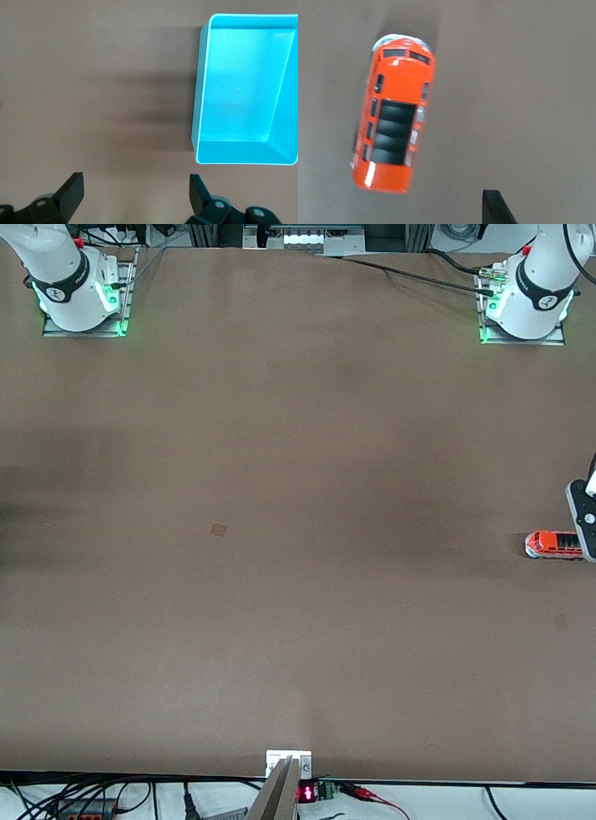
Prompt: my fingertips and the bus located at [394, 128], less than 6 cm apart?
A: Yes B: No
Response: B: No

